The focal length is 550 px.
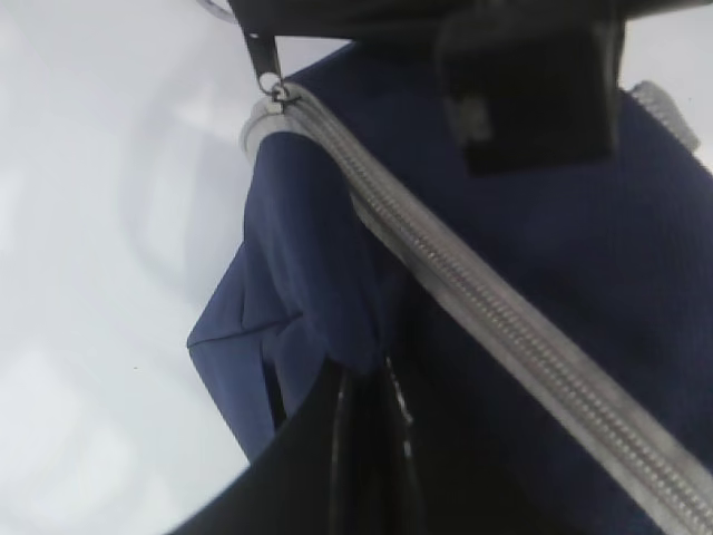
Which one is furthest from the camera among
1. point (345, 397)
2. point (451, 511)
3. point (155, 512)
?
point (155, 512)

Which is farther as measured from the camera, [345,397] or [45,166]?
[45,166]

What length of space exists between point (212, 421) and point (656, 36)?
350mm

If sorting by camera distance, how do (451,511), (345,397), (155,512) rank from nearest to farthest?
(451,511), (345,397), (155,512)

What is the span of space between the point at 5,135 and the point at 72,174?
0.049 meters

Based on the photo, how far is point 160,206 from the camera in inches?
12.57

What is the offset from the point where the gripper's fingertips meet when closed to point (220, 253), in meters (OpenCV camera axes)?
(-0.080, -0.029, 0.193)

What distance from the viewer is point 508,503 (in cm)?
6.6

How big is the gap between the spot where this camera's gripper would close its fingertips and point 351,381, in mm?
21

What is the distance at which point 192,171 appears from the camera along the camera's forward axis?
1.063ft

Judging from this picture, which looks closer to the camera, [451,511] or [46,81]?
[451,511]

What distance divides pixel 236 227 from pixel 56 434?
0.474 feet

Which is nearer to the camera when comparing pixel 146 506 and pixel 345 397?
pixel 345 397

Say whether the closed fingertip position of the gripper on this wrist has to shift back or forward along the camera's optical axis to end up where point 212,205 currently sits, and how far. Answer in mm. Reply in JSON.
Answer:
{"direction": "forward", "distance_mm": 199}

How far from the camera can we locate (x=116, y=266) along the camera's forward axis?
1.023 ft

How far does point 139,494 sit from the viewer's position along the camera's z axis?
28.8cm

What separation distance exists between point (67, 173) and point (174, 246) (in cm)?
7.8

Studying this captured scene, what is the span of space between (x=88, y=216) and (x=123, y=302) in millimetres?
55

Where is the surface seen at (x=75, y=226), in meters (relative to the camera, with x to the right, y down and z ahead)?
(-0.161, -0.013, 0.316)

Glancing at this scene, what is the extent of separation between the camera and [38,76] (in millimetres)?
336

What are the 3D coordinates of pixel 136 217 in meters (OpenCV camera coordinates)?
(-0.127, -0.018, 0.318)

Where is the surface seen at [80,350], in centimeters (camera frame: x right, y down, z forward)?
(-15.1, 5.5, 30.2)

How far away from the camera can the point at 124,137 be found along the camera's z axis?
0.328 m

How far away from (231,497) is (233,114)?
292mm

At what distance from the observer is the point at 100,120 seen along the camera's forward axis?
12.99 inches

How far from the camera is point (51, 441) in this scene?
293 millimetres

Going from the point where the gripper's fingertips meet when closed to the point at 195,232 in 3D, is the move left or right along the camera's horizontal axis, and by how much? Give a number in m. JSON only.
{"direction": "left", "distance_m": 0.095}
